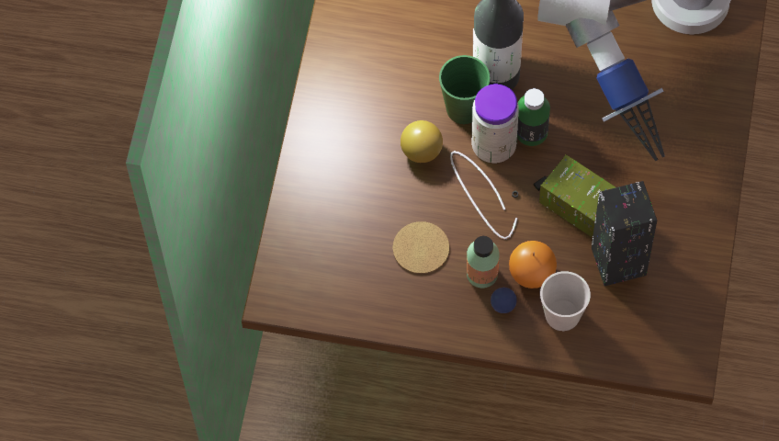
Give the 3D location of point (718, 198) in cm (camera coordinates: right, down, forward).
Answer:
(51.5, -3.4, 369.4)

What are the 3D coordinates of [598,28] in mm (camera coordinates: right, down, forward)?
(316, -291, 3571)

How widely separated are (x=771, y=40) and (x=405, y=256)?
4.767 feet

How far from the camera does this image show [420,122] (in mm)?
3693

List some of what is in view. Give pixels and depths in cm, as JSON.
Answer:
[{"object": "jar", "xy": [494, 123], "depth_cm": 360.7}, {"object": "cup", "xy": [462, 85], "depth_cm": 375.7}]

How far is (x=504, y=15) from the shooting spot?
3586mm

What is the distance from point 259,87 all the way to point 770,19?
1.290 m

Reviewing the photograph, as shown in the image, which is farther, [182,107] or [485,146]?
[485,146]

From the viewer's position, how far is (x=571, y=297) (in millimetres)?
3605

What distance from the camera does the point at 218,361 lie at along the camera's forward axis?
4.080 metres

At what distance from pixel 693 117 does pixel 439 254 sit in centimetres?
47.0

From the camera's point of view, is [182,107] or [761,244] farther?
[761,244]

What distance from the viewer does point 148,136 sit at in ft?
10.438

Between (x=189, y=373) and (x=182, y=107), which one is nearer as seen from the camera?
(x=182, y=107)

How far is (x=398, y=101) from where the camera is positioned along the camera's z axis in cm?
377.8

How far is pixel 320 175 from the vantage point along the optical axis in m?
3.723

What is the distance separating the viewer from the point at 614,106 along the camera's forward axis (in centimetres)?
359.9

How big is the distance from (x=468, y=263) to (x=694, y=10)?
58.7 cm
